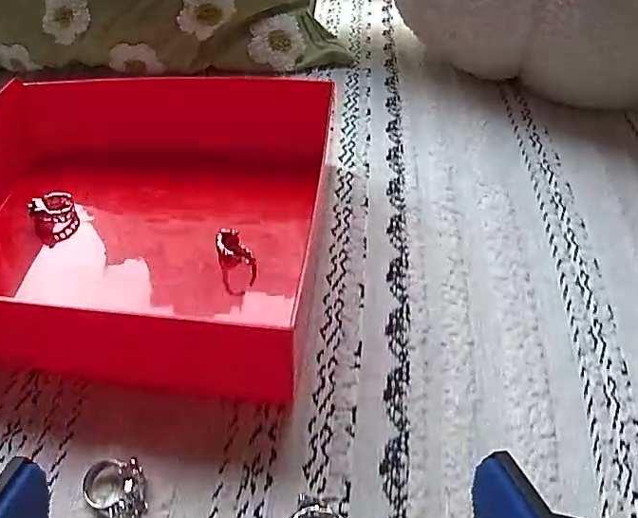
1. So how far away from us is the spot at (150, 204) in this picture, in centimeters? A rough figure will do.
Approx. 32 cm.
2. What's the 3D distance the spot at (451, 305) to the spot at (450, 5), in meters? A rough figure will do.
Approx. 0.23 m.
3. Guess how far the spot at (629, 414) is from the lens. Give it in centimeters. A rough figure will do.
Approx. 23 cm.
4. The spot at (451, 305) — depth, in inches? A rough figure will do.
Approx. 11 in.
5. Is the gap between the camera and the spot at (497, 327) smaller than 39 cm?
Yes.
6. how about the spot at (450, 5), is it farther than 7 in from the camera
Yes.
